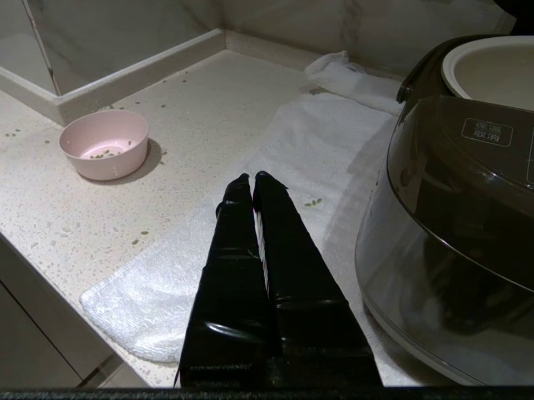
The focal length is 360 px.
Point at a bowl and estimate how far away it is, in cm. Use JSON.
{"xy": [104, 138], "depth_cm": 53.2}
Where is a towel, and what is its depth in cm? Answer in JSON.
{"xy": [321, 151], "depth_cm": 50.2}
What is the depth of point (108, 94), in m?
0.617
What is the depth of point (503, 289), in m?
0.178
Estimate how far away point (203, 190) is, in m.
0.460
